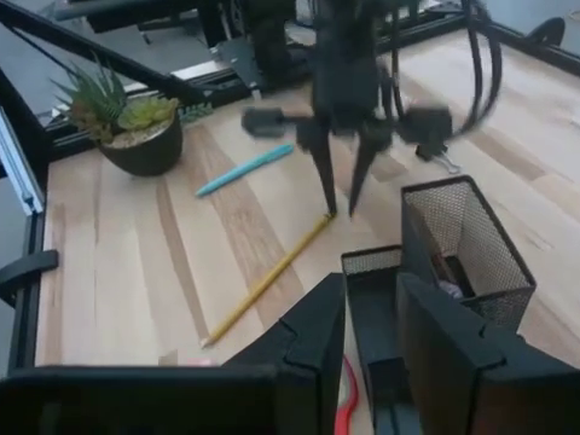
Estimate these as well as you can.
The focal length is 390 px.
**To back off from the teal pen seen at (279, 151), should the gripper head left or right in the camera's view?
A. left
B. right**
B

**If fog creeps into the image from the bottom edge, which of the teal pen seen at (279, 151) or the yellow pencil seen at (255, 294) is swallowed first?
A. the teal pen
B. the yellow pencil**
B

